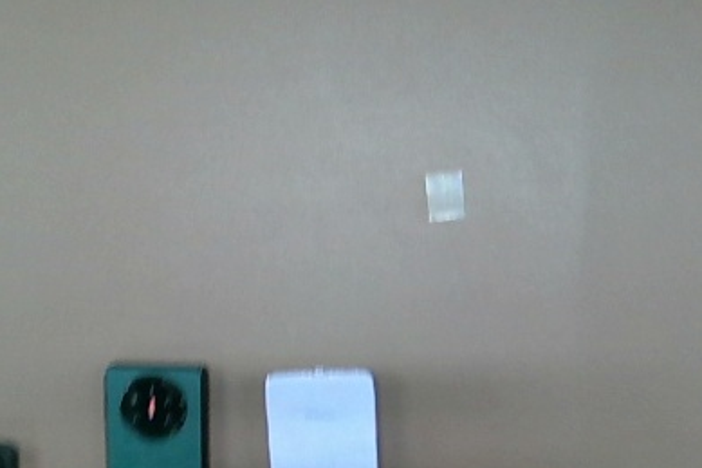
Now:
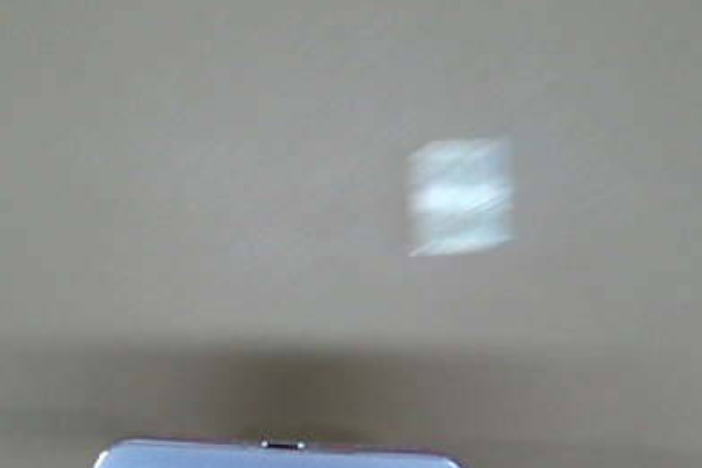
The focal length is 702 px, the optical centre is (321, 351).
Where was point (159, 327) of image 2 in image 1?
[316, 260]
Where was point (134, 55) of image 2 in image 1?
[299, 140]
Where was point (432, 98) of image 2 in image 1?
[432, 150]
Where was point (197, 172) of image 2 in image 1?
[330, 190]
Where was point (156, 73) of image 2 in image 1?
[309, 147]
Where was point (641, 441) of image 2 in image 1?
[538, 298]
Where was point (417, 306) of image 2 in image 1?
[431, 243]
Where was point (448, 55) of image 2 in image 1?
[438, 130]
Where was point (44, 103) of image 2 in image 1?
[260, 164]
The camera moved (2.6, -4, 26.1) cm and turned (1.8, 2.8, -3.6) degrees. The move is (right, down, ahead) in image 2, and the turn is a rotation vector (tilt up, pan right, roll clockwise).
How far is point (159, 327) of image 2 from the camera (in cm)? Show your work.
Same point in image 1: (316, 260)
Lens distortion: small
Without the rotation = (316, 260) rotated by (-1.8, -2.8, 3.6) degrees = (287, 281)
Shift in x = 287 − 159 = 128 px
Pixels from centre = 287 − 321 = -34 px
Depth = (focal length × move right − pixels from centre × move ahead) / shift = (702 × 2.6 − (-34) × 26.1) / 128 = (1825.2 − (-887.4)) / 128 = 2712.6 / 128 = 21.2 cm
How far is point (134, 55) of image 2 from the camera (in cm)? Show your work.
Same point in image 1: (299, 140)
Lens distortion: small
Without the rotation = (299, 140) rotated by (-1.8, -2.8, 3.6) degrees = (277, 161)
Shift in x = 277 − 134 = 143 px
Pixels from centre = 277 − 321 = -44 px
Depth = (focal length × move right − pixels from centre × move ahead) / shift = (702 × 2.6 − (-44) × 26.1) / 143 = (1825.2 − (-1148.4)) / 143 = 2973.6 / 143 = 20.8 cm
